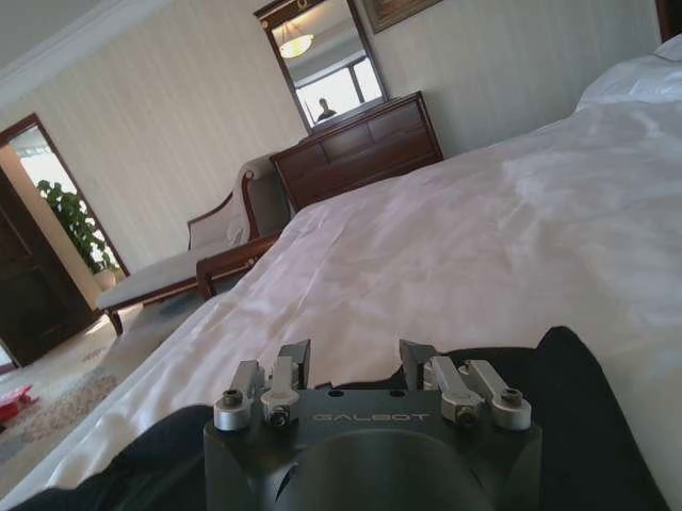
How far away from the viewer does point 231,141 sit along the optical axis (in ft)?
11.80

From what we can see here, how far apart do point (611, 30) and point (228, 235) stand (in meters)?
3.11

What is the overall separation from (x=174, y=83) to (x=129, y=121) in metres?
0.58

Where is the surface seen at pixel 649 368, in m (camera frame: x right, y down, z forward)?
(0.229, 0.080, 0.302)

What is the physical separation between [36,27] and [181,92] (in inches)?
44.12

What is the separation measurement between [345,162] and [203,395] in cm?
263.7

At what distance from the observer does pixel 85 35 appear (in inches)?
136.14

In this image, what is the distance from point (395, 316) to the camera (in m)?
0.50

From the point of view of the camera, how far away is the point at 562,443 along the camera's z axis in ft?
0.83

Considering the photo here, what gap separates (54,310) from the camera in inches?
171.93

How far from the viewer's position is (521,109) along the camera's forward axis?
10.124 ft

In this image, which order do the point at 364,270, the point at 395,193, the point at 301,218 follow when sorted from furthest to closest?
the point at 301,218, the point at 395,193, the point at 364,270

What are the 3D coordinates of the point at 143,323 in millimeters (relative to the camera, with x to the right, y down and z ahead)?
(-1708, 568, 3687)

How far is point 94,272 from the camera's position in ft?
16.28

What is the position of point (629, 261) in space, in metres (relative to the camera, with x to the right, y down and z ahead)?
(0.299, 0.002, 0.422)

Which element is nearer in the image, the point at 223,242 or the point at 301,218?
the point at 301,218

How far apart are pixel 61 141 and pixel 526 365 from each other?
4663 mm

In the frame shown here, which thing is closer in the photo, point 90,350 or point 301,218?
point 301,218

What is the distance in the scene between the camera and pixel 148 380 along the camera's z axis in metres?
0.64

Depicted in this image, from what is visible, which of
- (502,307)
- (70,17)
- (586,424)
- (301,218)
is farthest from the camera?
(70,17)

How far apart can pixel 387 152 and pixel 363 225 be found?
2074 mm

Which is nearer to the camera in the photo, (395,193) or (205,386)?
(205,386)

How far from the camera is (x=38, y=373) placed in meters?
3.55
